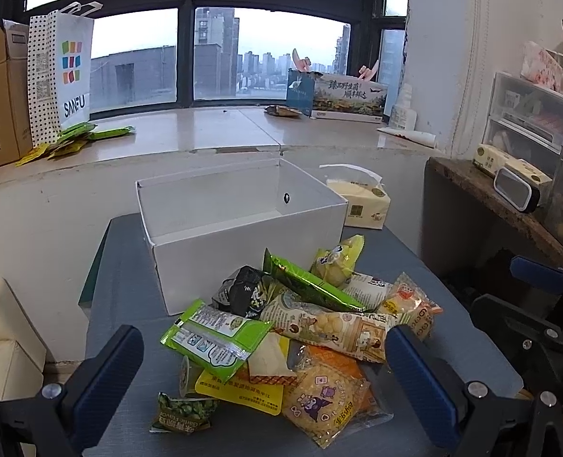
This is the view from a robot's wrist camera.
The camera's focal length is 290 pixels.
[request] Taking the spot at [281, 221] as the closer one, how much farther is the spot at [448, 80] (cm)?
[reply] 34.4 cm
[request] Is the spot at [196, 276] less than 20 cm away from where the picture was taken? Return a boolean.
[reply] False
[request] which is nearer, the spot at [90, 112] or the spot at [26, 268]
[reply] The spot at [26, 268]
